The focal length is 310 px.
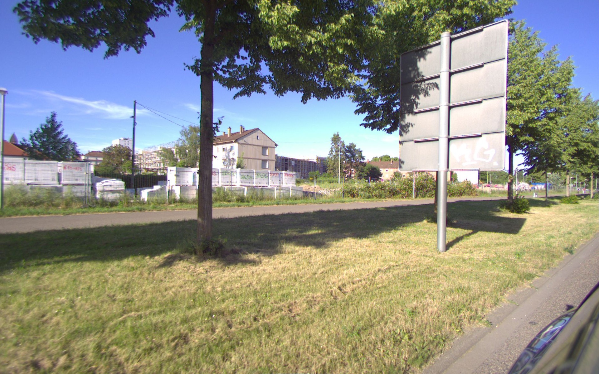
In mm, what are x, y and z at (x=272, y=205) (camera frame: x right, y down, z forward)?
(-1345, 1227, 18184)

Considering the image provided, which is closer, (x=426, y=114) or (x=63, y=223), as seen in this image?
(x=426, y=114)

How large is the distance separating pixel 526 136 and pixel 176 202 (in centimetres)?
1910

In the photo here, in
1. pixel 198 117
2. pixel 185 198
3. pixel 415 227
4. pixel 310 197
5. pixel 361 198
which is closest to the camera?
pixel 198 117

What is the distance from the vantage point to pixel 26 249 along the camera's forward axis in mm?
6370

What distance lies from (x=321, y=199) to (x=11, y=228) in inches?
638

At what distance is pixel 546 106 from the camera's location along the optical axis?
16486 mm

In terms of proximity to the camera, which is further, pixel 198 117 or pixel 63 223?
pixel 63 223

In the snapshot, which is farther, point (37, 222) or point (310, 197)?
point (310, 197)

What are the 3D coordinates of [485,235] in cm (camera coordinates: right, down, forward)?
(552, 147, 899)

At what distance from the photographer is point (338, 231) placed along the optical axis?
9.69 metres

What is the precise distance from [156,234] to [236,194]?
10.2m

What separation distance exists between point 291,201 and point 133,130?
1853 centimetres

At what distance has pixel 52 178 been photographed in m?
14.3

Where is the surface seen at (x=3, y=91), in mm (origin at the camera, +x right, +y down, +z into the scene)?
(-10405, -3170, 11046)

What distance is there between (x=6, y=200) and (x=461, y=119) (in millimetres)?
16161

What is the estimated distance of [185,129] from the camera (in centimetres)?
5700

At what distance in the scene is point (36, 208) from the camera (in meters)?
11.8

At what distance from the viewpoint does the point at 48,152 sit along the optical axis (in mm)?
25763

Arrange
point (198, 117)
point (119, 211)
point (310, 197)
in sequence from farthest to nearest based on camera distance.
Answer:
point (310, 197) > point (119, 211) > point (198, 117)

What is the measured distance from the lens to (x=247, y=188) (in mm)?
19279

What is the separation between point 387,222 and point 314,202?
871cm

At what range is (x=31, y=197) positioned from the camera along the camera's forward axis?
12.4m
